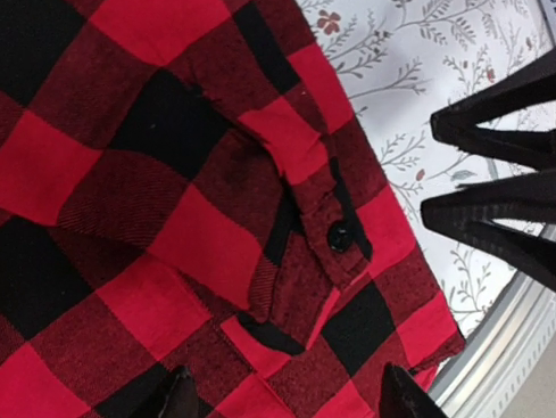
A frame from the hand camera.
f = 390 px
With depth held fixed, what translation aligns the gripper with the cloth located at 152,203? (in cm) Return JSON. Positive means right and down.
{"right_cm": -4, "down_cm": -3}
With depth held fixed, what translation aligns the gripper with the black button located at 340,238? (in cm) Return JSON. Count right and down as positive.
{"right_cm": 2, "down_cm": 0}
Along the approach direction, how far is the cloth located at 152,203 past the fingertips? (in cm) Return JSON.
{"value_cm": 4}
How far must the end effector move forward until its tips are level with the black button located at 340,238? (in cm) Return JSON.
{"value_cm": 7}
